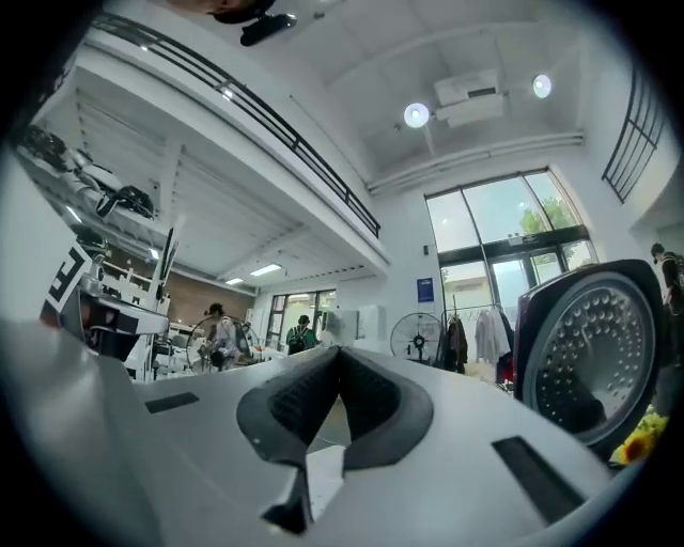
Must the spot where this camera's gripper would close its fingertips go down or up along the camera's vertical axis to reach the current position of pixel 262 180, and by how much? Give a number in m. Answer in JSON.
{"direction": "up", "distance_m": 0.909}

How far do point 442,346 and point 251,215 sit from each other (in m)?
3.619

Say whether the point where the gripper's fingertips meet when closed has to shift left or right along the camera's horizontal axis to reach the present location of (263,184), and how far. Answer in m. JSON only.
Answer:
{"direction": "left", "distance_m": 0.758}

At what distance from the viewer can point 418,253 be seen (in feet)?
10.361

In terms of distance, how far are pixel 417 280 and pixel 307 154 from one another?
2.915m

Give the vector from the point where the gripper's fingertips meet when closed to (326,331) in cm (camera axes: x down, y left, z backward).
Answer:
(124.9, 33.0, -321.4)

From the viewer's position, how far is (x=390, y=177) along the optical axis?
11.981ft

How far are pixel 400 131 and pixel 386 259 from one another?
329.8cm

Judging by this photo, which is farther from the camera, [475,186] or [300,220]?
[475,186]

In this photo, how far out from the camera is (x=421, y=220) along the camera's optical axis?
3.360m

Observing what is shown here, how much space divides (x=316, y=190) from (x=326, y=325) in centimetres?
266.7

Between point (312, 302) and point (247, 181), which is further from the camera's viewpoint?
point (312, 302)

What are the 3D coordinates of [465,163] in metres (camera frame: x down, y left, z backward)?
(-2.540, -2.922, -2.865)

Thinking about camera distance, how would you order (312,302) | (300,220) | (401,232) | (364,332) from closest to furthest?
(300,220)
(364,332)
(401,232)
(312,302)

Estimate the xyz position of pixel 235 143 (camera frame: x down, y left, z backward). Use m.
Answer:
(-1.105, 0.925, -1.033)

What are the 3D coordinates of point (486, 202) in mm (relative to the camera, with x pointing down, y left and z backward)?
(-1526, -3220, -2729)

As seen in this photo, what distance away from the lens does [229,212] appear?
2074mm

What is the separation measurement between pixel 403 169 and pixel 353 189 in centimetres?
176.9

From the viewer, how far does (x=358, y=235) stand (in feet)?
8.370

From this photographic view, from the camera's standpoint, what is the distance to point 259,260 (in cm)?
345.6

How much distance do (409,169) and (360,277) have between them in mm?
2892

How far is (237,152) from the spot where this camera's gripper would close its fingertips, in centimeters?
168.7

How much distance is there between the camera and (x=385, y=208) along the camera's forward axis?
4.023 meters

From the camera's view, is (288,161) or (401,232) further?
(401,232)

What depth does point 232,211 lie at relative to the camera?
6.752 feet

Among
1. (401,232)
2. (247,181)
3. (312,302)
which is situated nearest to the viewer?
(247,181)

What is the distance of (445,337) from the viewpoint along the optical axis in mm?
2268
